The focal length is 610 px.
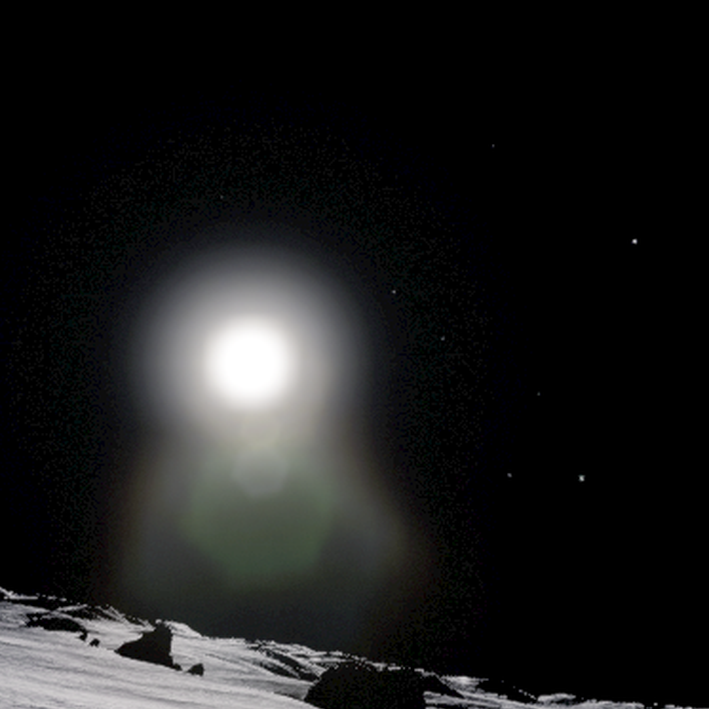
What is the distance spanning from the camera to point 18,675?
28806mm

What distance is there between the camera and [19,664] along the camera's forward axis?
37.7 m

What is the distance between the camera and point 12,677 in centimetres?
2705

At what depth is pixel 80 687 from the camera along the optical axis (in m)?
28.9

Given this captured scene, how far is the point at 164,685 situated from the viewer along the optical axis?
42.2 metres

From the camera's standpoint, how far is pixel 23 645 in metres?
58.4

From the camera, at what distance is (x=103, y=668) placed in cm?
4851

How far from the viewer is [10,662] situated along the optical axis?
124 feet
